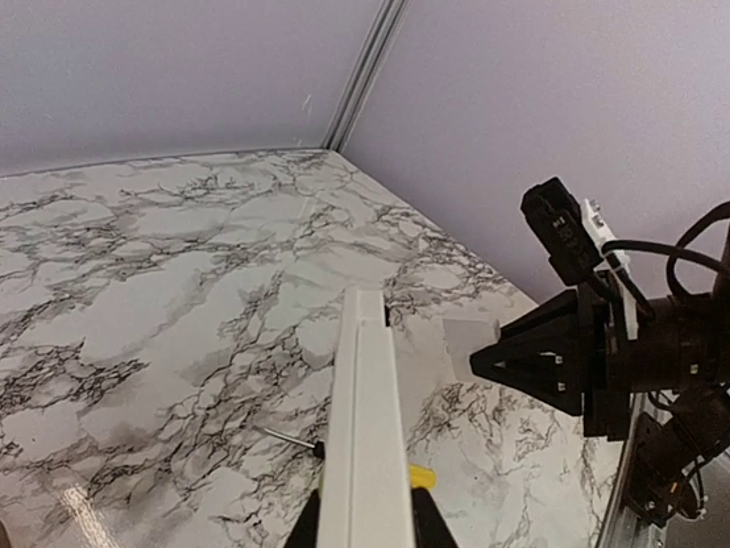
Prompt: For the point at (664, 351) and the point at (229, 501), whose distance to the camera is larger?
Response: It would be the point at (229, 501).

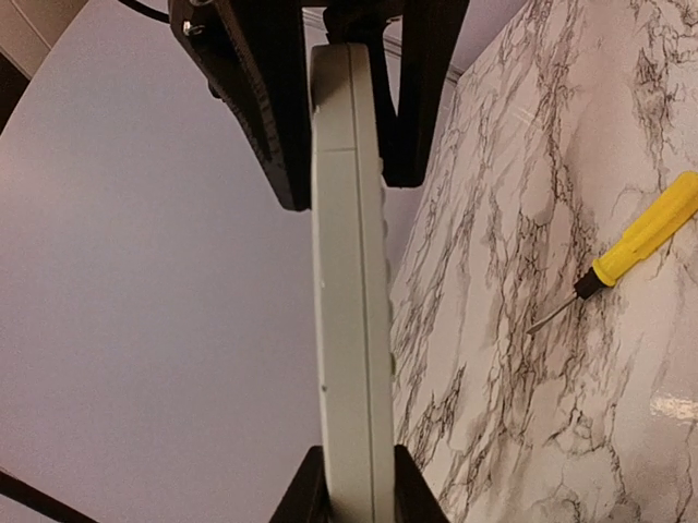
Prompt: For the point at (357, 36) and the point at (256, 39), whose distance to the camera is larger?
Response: It would be the point at (357, 36).

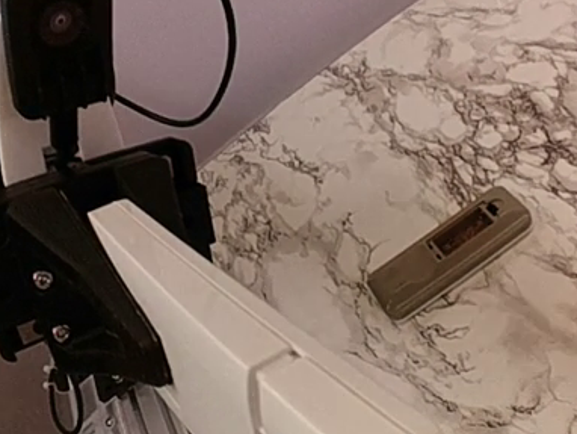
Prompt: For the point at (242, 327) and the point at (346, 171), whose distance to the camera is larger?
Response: It would be the point at (346, 171).

